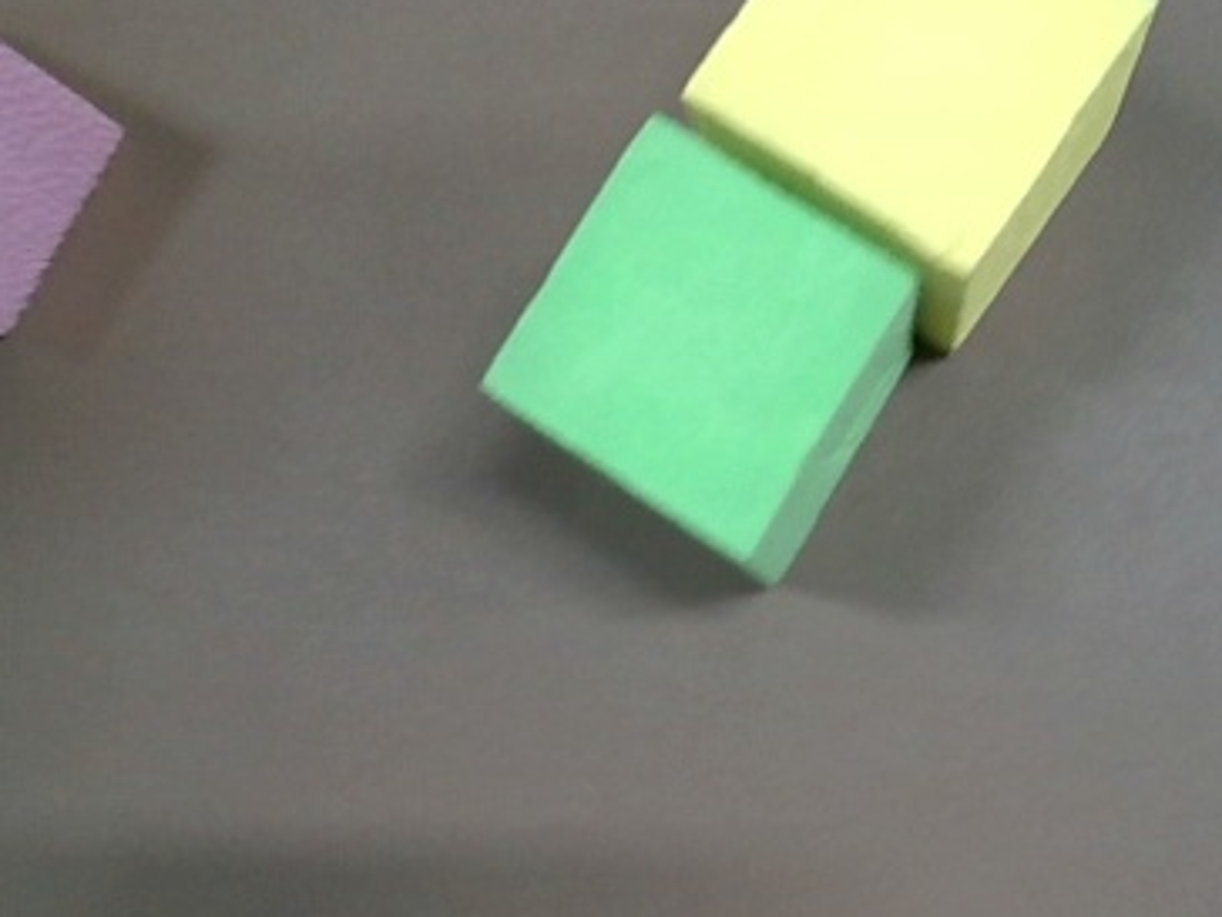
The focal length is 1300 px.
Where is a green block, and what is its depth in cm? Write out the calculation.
Pixel: (710, 347)
Opposite edges: (625, 488), (803, 203)
Span in the image = √((803 - 625)² + (488 - 203)²) = 336 px
Actual span ≈ 6.0 cm
Distance = focal length · actual span / span in the image = 1300 · 6.0 / 336 = 23.2 cm
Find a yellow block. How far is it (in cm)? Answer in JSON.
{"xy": [924, 62], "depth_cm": 23.1}
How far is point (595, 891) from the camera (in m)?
0.292
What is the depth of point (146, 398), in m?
0.314
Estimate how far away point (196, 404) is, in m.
0.312
